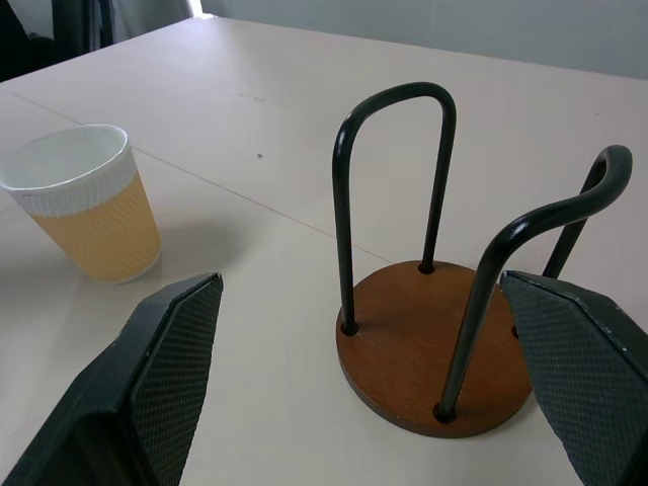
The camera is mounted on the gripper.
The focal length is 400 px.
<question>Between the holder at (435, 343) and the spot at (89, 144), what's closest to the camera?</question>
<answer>holder at (435, 343)</answer>
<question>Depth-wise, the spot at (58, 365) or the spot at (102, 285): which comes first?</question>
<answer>spot at (58, 365)</answer>
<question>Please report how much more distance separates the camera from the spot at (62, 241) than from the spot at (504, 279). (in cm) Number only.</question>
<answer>13.5</answer>
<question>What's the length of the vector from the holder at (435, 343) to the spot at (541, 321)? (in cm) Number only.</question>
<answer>13.1</answer>
